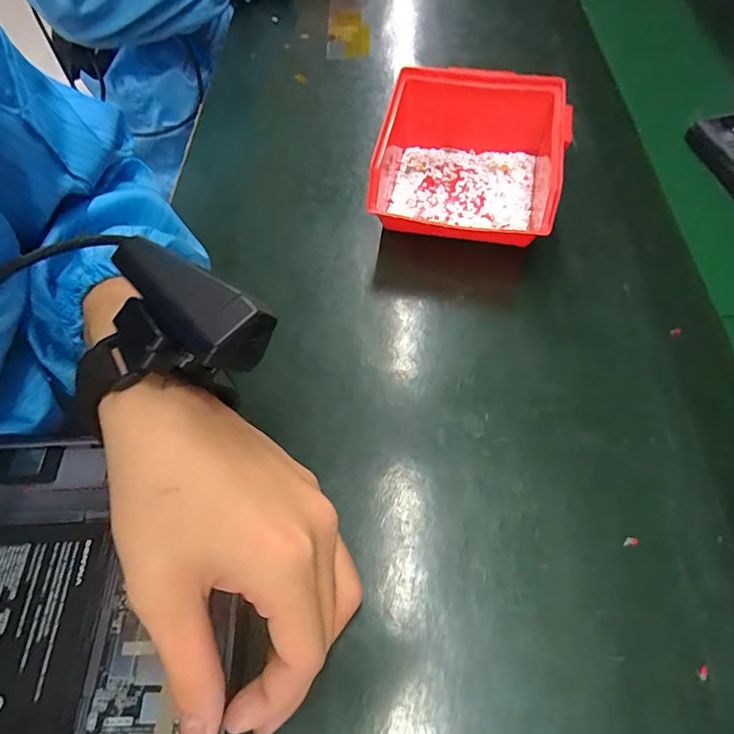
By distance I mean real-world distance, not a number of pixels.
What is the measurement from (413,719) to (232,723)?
8.1 cm

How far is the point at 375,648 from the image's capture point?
227mm

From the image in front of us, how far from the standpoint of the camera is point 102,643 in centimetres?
21.2

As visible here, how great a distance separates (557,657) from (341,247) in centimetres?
28.4

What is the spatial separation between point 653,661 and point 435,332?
0.685ft

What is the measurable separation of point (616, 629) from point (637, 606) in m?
0.016

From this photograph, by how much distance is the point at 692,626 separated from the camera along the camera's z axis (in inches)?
9.05

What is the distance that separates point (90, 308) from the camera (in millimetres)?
250

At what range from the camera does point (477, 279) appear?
0.349 metres

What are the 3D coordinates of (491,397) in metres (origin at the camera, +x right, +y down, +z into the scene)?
(0.077, 0.019, 0.295)

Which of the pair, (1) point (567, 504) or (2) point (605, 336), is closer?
(1) point (567, 504)

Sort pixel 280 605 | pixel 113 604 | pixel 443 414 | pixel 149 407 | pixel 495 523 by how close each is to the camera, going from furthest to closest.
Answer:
pixel 443 414
pixel 495 523
pixel 113 604
pixel 149 407
pixel 280 605

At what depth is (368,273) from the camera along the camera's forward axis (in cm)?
34.6

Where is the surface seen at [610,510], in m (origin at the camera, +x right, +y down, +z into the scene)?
(0.131, 0.077, 0.258)

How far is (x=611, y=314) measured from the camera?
323 millimetres

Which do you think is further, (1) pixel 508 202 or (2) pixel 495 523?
(1) pixel 508 202

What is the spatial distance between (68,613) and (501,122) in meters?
0.437

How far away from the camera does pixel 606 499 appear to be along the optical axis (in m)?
0.261

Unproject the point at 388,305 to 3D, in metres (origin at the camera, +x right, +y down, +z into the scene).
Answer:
(0.015, -0.043, 0.333)

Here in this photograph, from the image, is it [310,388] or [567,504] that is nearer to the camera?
[567,504]

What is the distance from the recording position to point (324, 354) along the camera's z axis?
0.313 metres

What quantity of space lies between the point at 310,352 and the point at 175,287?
0.129 meters

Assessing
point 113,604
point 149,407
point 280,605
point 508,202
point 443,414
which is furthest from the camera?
point 508,202
